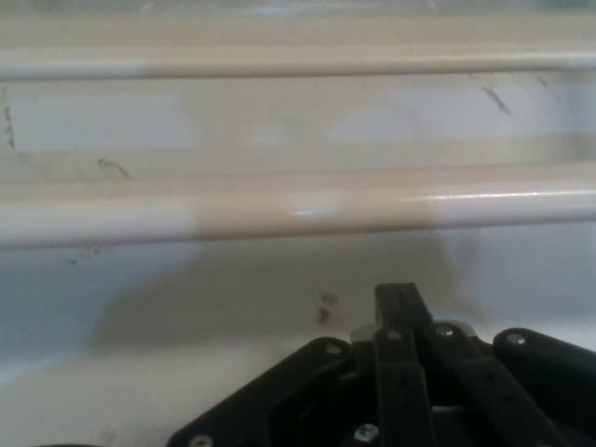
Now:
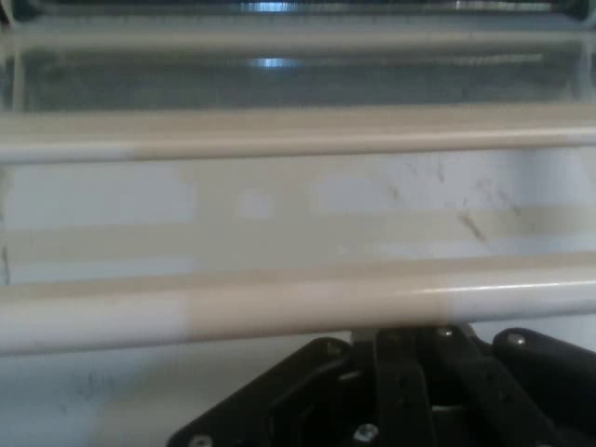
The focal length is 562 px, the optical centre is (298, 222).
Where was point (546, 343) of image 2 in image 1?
on the gripper
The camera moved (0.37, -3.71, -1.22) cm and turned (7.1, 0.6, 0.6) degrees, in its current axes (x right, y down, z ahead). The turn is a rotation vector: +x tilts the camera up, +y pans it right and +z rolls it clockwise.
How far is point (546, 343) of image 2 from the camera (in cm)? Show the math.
In image 1: it moves with the camera, so can't triangulate
Depth ≈ 13.3 cm
